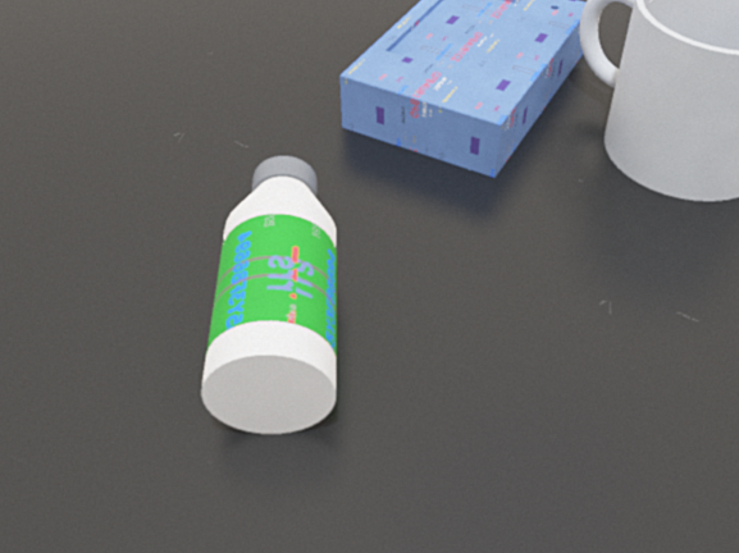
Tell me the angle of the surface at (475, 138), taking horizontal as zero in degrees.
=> 90
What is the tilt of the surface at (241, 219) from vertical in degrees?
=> 53
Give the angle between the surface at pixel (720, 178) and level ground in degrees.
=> 90
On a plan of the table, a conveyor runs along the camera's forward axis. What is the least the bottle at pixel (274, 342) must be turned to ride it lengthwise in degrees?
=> 1
